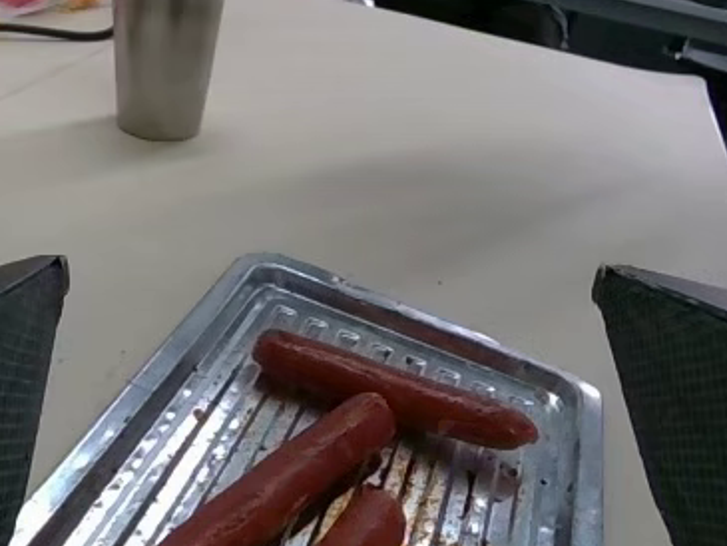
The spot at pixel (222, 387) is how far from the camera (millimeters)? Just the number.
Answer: 266
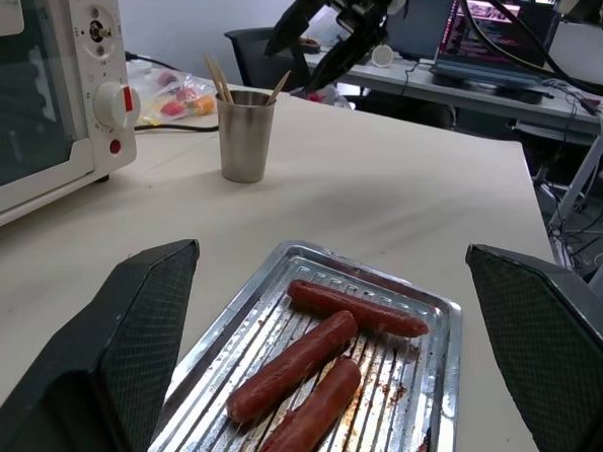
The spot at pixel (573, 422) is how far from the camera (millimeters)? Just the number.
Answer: 63
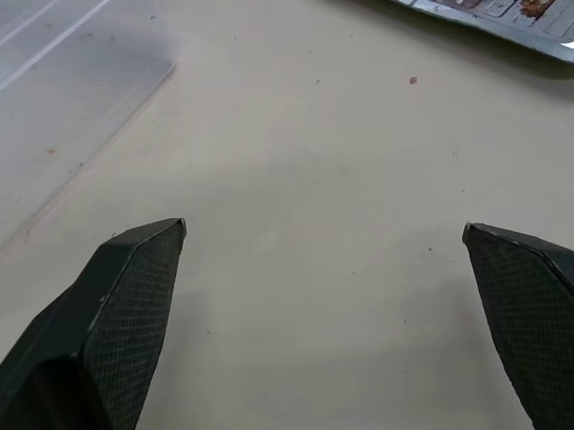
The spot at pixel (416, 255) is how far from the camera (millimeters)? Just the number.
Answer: 116
